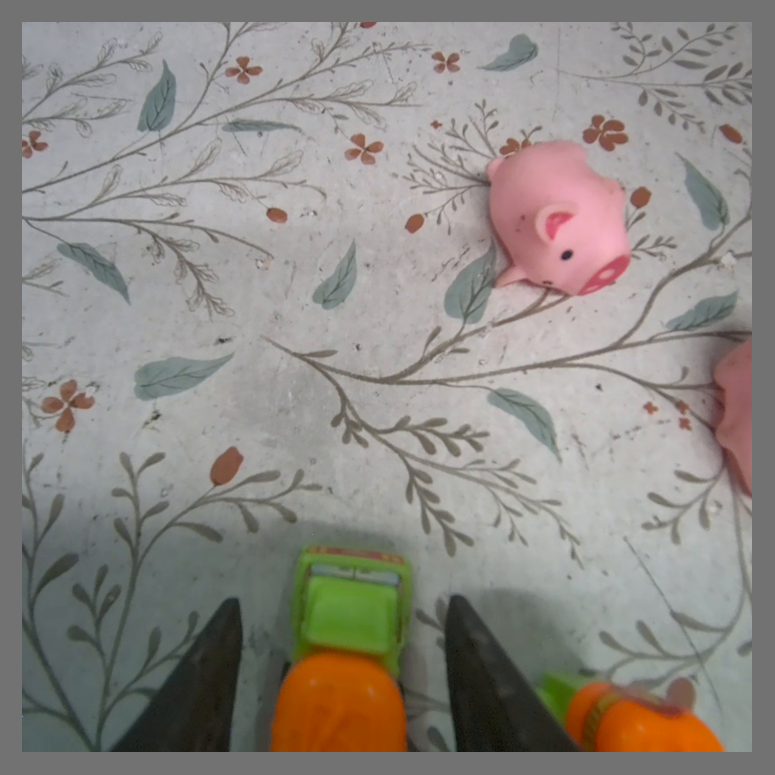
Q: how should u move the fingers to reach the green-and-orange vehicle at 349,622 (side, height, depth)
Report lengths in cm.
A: Right 0.2 cm / up 0.8 cm / back 0.6 cm.
